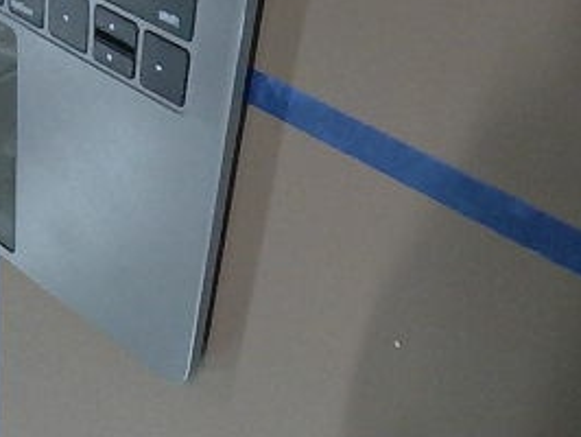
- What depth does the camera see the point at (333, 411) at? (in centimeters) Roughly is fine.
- Approximately 28 centimeters
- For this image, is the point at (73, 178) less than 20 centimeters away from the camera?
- No
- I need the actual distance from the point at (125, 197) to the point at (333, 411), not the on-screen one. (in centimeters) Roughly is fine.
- Approximately 9 centimeters
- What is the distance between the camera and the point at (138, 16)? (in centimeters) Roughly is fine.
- Approximately 27 centimeters
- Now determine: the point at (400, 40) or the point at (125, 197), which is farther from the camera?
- The point at (125, 197)
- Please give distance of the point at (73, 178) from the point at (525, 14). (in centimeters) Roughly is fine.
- Approximately 16 centimeters
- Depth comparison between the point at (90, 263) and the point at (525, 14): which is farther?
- The point at (90, 263)
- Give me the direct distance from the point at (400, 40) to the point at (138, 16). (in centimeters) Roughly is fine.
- Approximately 8 centimeters
